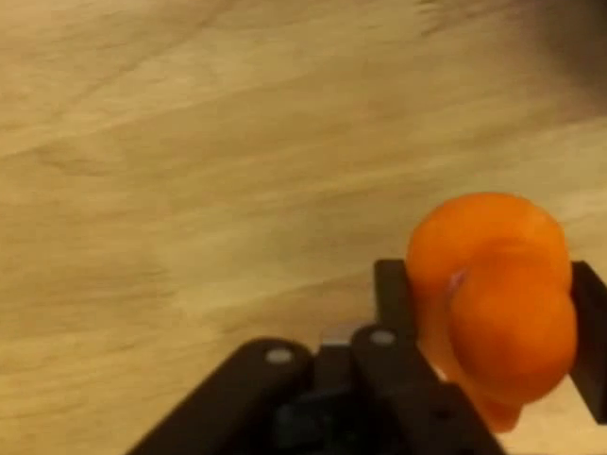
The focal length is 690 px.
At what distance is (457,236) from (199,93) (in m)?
0.12

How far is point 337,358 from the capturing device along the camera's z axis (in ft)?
0.42

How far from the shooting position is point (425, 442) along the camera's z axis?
90 mm

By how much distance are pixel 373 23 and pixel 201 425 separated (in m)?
0.17

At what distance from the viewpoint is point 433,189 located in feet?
0.82

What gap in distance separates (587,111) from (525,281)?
129 mm

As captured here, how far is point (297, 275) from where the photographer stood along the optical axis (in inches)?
10.31

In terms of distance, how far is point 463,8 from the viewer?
0.749 ft

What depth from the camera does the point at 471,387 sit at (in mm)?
142

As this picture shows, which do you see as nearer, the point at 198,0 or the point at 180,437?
the point at 180,437

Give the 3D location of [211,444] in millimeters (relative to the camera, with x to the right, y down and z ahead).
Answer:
(-13, 30, 97)

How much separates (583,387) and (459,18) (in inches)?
5.33

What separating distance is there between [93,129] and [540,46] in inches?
6.14

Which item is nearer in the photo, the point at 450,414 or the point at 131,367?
the point at 450,414

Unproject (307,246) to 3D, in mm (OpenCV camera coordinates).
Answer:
(2, 7, 258)

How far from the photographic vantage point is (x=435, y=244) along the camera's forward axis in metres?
0.15

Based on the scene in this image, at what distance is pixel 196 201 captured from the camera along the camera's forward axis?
0.831 ft

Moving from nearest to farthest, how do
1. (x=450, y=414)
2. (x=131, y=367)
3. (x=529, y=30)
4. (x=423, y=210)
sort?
1. (x=450, y=414)
2. (x=529, y=30)
3. (x=423, y=210)
4. (x=131, y=367)

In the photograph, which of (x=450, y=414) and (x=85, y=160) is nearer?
(x=450, y=414)

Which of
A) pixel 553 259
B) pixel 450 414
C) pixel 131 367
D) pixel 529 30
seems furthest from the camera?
pixel 131 367

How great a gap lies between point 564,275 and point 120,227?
0.544 feet

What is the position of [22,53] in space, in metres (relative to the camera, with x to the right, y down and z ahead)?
(-0.093, -0.058, 0.238)

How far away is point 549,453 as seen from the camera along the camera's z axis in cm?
29.2
